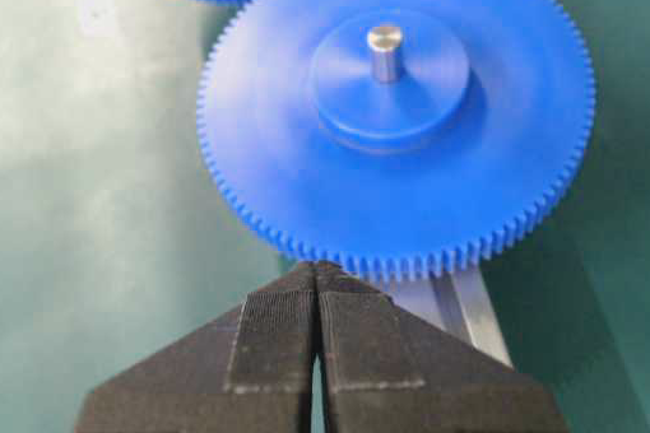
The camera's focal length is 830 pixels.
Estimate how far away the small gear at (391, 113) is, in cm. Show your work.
Physical size ≈ 14.4 cm
Endpoints: (198, 113), (593, 113)
Size in pixels = 593 − 198 = 395 px
Depth = focal length × physical size / size in pixels = 830 × 14.4 / 395 = 30.3 cm
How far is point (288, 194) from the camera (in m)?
0.29
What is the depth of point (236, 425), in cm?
8.7
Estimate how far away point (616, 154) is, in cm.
34.4
